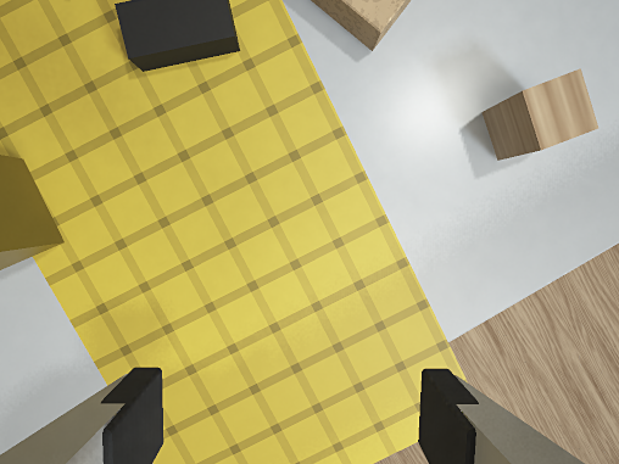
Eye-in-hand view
So how far away from us is point (579, 440) in this picture (millimetres)? Digits only.
982
How long would a straight line from point (559, 379) to the block at (178, 27) be (millimetres)? Digits only.
1145
i need the depth for point (314, 33)
Give it in millimetres. Digits only.
242
What is the depth value of the block at (178, 27) (millimetres)? Digits only.
218
Tell me the distance between the camera and point (519, 17). Give it in millimetres. Digits only.
244
Which would the camera see as farther away: point (505, 313) or point (585, 35)?
point (505, 313)
